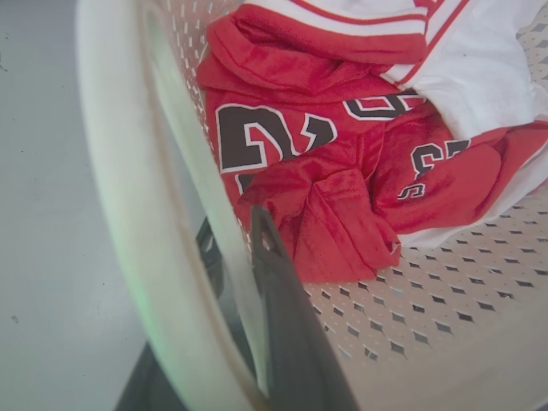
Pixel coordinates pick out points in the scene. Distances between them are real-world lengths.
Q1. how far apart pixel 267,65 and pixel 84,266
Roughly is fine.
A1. 44 centimetres

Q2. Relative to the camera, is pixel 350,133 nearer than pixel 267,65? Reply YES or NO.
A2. NO

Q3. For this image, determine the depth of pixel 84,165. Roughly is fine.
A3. 41 centimetres

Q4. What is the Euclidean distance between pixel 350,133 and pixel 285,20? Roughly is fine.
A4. 9 centimetres

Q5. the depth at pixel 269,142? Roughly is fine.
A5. 18 centimetres

